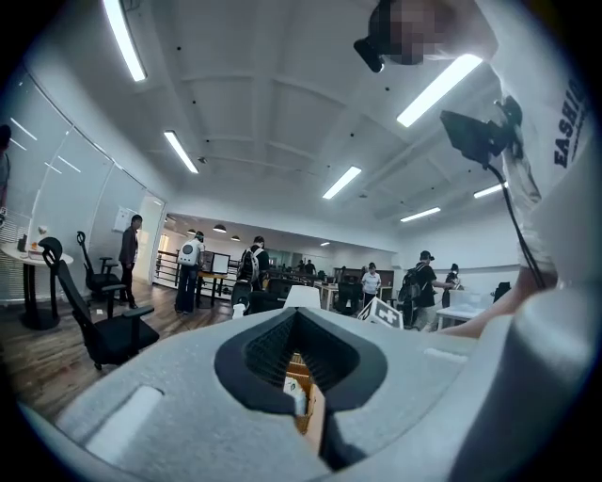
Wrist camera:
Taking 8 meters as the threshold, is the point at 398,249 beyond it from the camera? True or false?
false
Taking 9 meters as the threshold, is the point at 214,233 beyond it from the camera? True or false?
false
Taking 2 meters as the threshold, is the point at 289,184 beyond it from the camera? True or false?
true
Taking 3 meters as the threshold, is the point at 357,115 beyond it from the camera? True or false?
false
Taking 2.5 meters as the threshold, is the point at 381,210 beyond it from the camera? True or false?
true
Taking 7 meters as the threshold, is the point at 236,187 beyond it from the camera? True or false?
false
